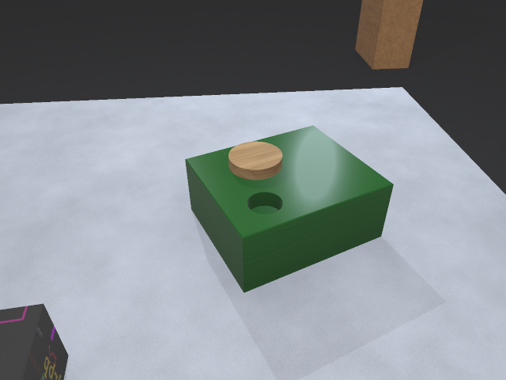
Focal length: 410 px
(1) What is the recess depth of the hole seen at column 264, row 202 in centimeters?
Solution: Approximately 1.0 centimetres
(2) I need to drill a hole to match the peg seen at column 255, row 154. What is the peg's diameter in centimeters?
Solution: Approximately 3.2 centimetres
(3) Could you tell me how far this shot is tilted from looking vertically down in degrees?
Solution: Approximately 54°
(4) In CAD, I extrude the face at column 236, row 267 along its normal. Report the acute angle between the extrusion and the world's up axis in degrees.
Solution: Approximately 90°
